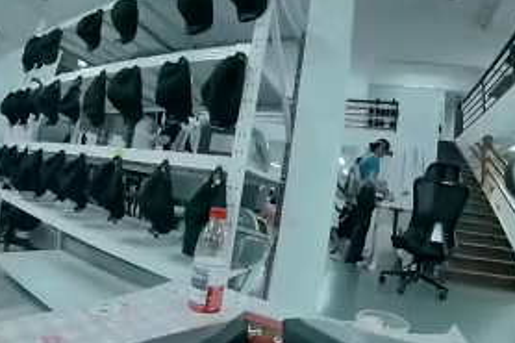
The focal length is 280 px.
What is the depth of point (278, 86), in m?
1.23
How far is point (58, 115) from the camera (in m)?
1.36
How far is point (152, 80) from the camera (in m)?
1.37
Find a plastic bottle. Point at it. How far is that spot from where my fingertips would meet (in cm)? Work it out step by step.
Where the fingertips would meet: pixel (277, 313), depth ≈ 11.0 cm
Plastic bottle: pixel (208, 275), depth ≈ 47.7 cm
Forward = object depth - fingertip depth = 47.7 - 11.0 = 36.7 cm
Right of the fingertips ≈ -9.6 cm
Down from the fingertips ≈ 10.7 cm
Total distance = sqrt(forward^2 + right^2 + down^2) = sqrt(36.7^2 + (-9.6)^2 + 10.7^2) = 39.4 cm
